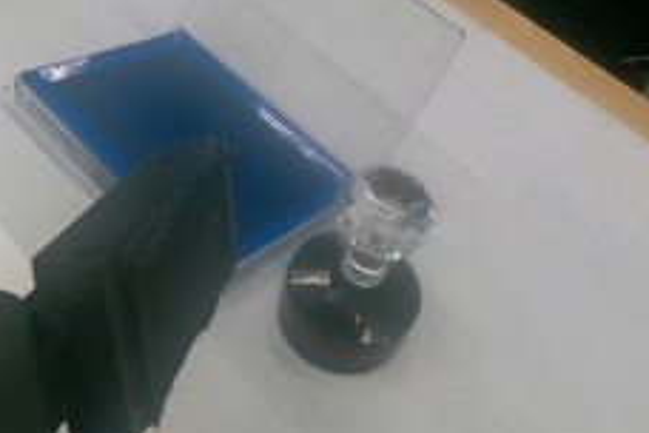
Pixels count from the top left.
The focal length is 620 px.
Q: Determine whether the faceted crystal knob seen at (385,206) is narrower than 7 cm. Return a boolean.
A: True
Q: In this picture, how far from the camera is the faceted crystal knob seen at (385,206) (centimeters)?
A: 20.0 cm.
